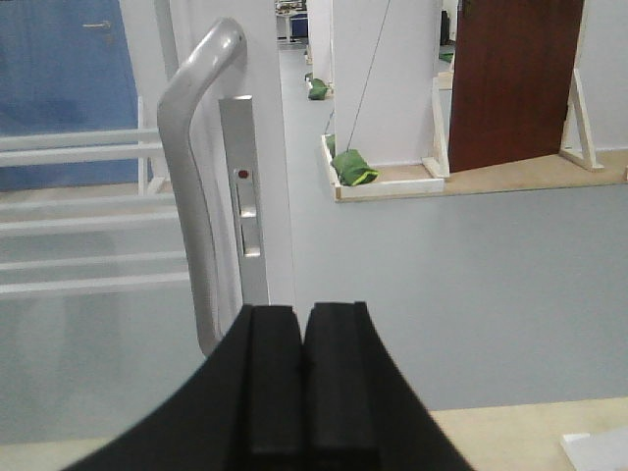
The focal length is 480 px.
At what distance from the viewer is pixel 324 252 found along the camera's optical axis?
2186 mm

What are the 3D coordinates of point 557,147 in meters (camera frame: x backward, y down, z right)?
(-3.093, -0.419, 1.582)

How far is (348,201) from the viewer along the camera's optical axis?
2.678 meters

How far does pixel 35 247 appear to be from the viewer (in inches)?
19.54

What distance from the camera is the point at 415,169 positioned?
3032 millimetres

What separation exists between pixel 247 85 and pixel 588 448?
47.14 inches

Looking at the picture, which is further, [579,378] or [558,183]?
[558,183]

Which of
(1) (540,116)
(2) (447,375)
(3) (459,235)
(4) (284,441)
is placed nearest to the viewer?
(4) (284,441)

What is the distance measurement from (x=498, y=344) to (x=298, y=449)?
1690 mm

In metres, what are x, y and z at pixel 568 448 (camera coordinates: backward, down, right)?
(-1.184, 0.565, 0.632)

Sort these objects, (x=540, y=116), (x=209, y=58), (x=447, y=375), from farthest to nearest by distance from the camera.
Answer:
(x=540, y=116) → (x=447, y=375) → (x=209, y=58)

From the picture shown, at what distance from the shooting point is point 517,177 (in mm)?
2827

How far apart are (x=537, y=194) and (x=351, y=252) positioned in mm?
1154

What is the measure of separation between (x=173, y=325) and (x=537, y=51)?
9.626 feet

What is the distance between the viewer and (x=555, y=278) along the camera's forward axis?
1.919 metres

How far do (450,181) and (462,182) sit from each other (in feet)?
0.215

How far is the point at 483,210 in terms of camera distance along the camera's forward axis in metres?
2.493

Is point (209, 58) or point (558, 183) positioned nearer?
point (209, 58)

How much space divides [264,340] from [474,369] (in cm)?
156.2

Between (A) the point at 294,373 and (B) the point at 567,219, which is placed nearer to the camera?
(A) the point at 294,373

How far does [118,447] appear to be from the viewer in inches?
2.76

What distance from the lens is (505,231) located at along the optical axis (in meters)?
2.281

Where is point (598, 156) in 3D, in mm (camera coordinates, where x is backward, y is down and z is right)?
(-3040, -357, 1801)
